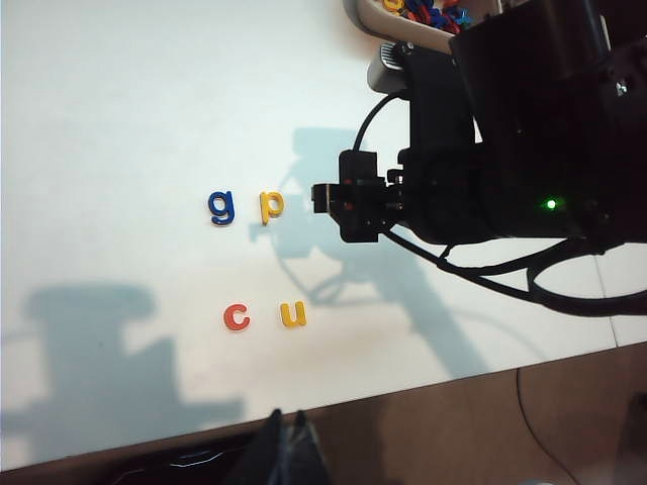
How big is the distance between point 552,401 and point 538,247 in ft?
3.593

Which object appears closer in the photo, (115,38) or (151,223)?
(151,223)

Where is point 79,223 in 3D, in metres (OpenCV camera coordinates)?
(-0.217, -0.017, 0.396)

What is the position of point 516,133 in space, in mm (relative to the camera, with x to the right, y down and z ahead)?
(80, -48, 201)

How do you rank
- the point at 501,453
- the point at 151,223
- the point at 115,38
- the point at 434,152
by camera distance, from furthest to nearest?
the point at 501,453 → the point at 115,38 → the point at 151,223 → the point at 434,152

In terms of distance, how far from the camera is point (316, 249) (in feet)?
1.523

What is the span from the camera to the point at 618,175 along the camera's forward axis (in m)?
0.178

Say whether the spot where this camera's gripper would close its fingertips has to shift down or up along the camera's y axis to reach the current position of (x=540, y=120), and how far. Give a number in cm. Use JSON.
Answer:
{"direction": "up", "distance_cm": 8.9}

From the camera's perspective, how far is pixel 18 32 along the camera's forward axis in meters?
0.416

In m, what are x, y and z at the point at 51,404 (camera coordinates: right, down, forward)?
(-0.219, 0.126, 0.360)

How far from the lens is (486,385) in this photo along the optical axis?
54.08 inches

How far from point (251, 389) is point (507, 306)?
30.2 cm

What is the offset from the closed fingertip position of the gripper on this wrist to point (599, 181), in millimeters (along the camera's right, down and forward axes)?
(116, -63, 89)

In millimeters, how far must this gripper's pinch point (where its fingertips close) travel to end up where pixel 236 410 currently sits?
336

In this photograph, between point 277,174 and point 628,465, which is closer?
point 277,174

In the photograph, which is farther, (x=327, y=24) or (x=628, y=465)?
(x=628, y=465)

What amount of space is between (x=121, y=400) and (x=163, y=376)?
35 mm

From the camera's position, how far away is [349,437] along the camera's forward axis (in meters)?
1.203

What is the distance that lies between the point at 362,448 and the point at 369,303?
34.60 inches

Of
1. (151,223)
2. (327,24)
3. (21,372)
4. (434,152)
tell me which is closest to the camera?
(434,152)

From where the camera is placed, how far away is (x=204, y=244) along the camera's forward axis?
1.404ft

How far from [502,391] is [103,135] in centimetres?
132.3

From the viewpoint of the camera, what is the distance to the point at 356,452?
120.1cm

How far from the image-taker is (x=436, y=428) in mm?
1288

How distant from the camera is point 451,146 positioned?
0.273m

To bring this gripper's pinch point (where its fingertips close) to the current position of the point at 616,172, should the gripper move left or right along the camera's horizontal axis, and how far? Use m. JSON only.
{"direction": "right", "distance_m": 0.119}

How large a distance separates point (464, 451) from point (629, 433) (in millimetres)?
643
